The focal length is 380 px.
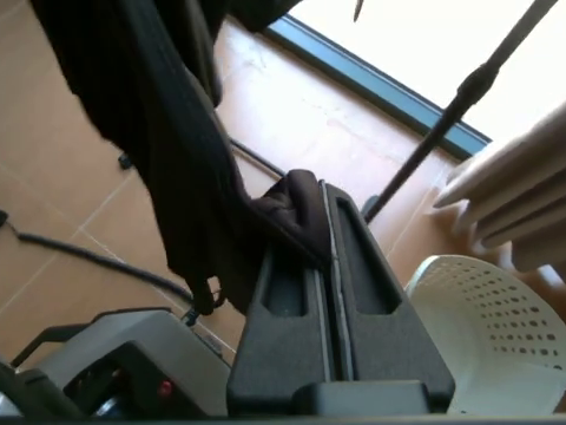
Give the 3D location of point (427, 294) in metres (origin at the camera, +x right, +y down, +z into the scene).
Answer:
(0.406, 0.230, 1.065)

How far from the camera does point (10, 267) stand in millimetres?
1102

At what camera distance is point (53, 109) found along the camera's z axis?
1.266m

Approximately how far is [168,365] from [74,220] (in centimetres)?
58.7

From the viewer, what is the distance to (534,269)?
1.077 m

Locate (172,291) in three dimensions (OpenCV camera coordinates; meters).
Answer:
(-0.325, 0.230, 1.121)

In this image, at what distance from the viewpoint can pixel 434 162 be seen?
130.1 centimetres

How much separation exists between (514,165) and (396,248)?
423 millimetres

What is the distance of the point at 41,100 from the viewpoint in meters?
1.272

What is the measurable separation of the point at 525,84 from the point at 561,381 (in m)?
0.879

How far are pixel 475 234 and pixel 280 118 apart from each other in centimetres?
73.0

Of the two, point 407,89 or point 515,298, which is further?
point 407,89

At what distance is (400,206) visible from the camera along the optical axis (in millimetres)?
1243

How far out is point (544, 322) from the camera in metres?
0.871

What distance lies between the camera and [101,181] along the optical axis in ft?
3.951

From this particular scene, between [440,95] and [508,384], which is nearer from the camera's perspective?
[508,384]

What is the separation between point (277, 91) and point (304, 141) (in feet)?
0.677

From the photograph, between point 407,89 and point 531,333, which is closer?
point 531,333

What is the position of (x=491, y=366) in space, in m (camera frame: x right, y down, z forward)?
(0.556, 0.412, 1.002)

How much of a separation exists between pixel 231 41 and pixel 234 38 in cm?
1.8

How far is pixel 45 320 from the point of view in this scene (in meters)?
1.067
